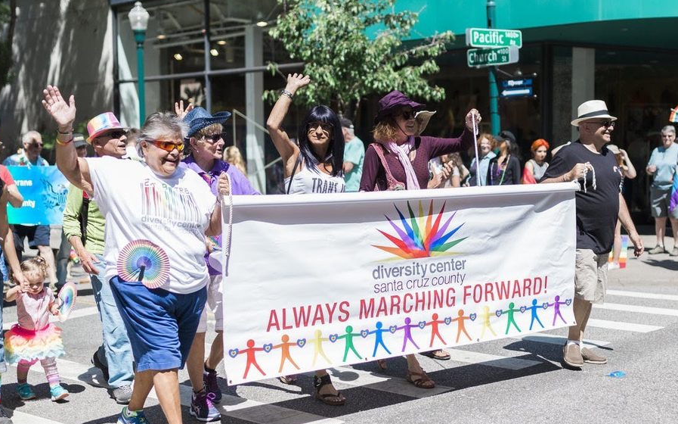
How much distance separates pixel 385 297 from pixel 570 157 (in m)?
1.94

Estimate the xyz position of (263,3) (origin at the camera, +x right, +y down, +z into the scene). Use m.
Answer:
(-1.64, -4.53, 18.71)

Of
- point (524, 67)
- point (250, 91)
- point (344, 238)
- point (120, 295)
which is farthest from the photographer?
point (250, 91)

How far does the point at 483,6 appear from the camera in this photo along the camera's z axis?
14.9 m

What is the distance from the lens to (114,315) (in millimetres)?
6162

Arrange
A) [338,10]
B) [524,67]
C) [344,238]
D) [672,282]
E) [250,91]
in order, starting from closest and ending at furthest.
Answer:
1. [344,238]
2. [672,282]
3. [338,10]
4. [524,67]
5. [250,91]

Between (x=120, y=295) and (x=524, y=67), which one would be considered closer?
(x=120, y=295)

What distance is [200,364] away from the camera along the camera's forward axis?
558cm

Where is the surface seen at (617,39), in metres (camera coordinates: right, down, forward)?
(5.21, -3.21, 16.07)

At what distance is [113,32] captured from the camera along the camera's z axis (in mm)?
22280

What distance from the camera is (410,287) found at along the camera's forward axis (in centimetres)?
599

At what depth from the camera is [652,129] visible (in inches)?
719

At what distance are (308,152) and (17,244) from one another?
203 inches

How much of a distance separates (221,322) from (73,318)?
15.0 feet

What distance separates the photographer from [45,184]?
11.1m

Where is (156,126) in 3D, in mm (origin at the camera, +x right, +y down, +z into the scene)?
(-1025, -476, 4826)

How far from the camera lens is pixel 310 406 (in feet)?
19.5

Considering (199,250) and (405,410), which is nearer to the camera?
(199,250)

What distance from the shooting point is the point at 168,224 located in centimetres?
474

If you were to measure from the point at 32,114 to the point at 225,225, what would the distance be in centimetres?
2192

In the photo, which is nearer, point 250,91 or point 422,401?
point 422,401

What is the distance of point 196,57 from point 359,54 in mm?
7973

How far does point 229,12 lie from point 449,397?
15.1 m
